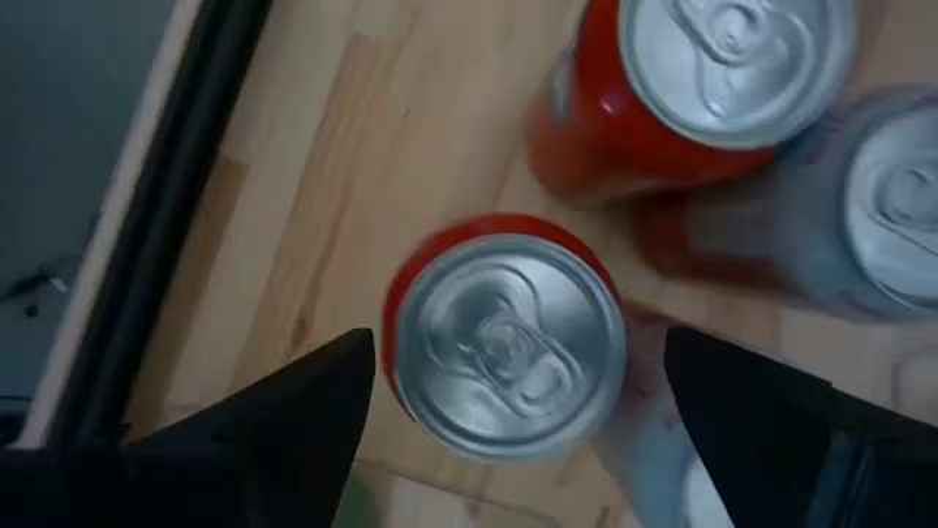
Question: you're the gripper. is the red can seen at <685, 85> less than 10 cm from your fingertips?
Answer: Yes

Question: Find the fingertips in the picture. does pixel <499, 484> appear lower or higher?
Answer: Lower

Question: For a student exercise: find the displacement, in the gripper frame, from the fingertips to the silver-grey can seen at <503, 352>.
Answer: Left by 0.3 cm, down by 0.0 cm, back by 0.0 cm

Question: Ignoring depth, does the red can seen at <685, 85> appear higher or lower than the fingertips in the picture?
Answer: Higher

